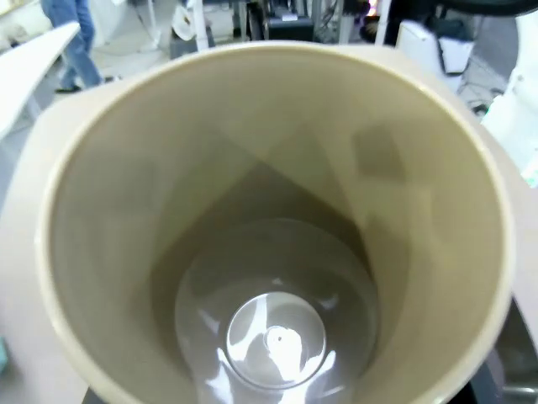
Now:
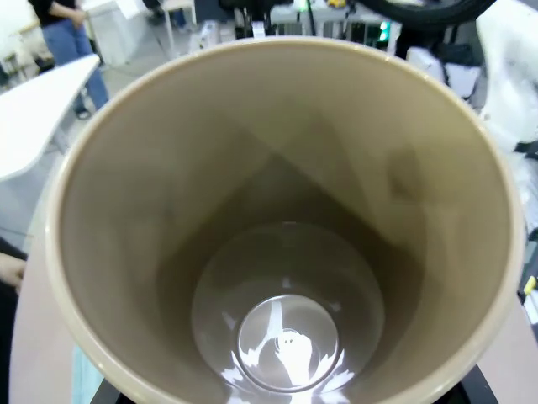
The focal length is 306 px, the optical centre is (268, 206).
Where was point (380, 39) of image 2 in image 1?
[369, 13]
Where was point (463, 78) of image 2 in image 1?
[457, 53]
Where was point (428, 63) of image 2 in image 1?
[422, 37]
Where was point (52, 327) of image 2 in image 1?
[24, 340]
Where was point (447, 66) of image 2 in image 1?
[442, 40]
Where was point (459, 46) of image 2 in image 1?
[452, 21]
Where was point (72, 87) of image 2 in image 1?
[50, 54]
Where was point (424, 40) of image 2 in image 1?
[417, 13]
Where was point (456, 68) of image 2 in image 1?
[451, 42]
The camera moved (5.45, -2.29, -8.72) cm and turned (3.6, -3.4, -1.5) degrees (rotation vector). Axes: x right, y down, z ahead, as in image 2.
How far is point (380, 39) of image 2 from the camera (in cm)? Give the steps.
Same point in image 1: (369, 13)
Lens distortion: too large to triangulate
Estimated depth ≈ 233.9 cm
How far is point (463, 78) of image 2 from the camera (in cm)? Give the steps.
Same point in image 1: (457, 53)
Lens distortion: too large to triangulate
Estimated depth ≈ 159.6 cm
